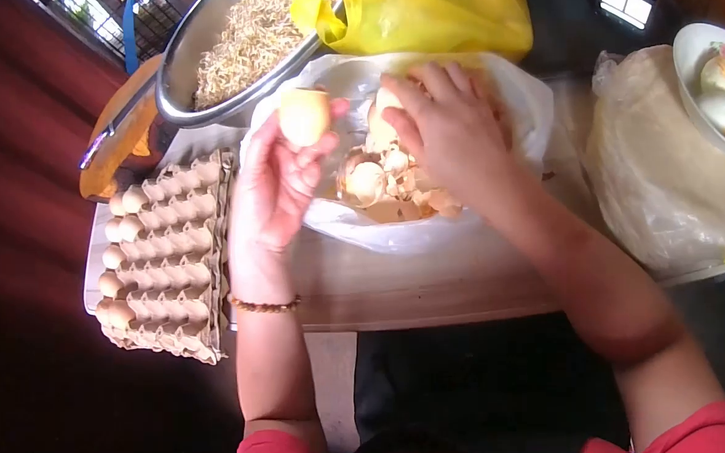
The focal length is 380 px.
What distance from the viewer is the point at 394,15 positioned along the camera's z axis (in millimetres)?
323

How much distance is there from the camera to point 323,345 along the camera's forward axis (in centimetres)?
125.9

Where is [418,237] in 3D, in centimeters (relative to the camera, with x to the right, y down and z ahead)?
(5.2, 1.1, 35.4)

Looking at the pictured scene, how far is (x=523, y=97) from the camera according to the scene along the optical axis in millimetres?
308

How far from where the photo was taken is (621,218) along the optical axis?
27.4cm

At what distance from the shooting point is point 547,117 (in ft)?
0.974

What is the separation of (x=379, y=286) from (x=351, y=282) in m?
0.034

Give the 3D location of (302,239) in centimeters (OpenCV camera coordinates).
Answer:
(-7.4, 1.6, 46.3)

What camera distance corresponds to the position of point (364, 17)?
0.320m

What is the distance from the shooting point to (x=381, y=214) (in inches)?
15.79

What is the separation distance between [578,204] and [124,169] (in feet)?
2.590

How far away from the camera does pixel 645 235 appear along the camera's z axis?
248mm

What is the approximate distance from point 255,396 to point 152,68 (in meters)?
0.705

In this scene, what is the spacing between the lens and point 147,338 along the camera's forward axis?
0.478m

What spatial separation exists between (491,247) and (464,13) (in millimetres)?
244

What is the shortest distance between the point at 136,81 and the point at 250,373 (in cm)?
69.9

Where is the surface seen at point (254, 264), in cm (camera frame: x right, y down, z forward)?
(-9.8, 3.5, 33.0)

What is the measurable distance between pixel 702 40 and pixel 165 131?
2.678ft
